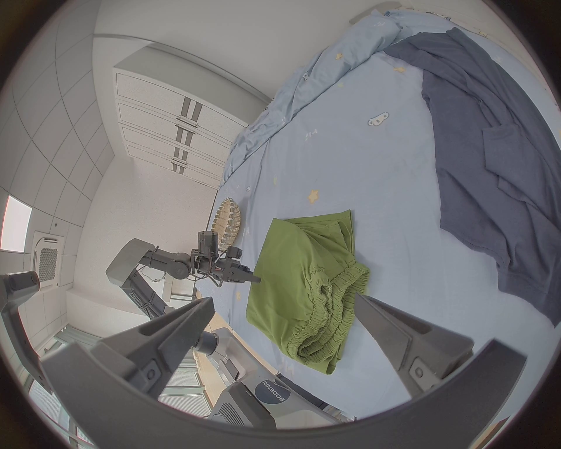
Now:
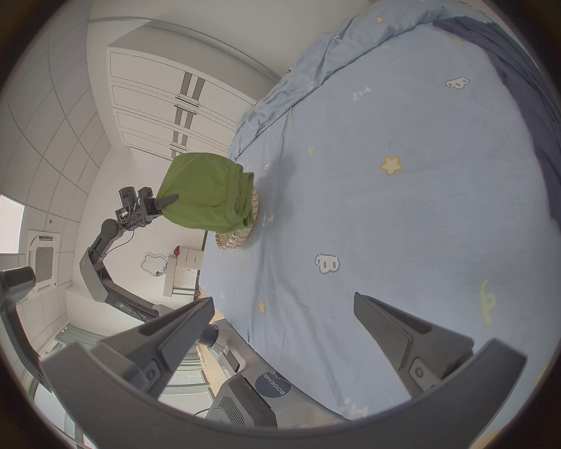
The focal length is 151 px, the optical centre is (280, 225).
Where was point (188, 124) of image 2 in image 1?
[188, 141]
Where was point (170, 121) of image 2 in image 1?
[172, 138]
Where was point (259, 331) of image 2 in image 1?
[236, 314]
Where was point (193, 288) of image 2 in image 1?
[190, 295]
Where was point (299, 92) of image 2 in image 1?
[275, 126]
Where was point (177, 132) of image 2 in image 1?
[178, 148]
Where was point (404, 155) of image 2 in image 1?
[322, 188]
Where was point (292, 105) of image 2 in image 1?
[271, 136]
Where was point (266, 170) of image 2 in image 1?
[248, 192]
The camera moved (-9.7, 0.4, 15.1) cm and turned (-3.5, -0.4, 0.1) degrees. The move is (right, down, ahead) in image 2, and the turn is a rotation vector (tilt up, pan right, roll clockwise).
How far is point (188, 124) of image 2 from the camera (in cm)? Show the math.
Same point in image 1: (188, 141)
Lens distortion: too large to triangulate
Depth ≈ 126.4 cm
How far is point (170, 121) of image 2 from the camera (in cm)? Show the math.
Same point in image 1: (172, 138)
Lens distortion: too large to triangulate
Depth ≈ 120.1 cm
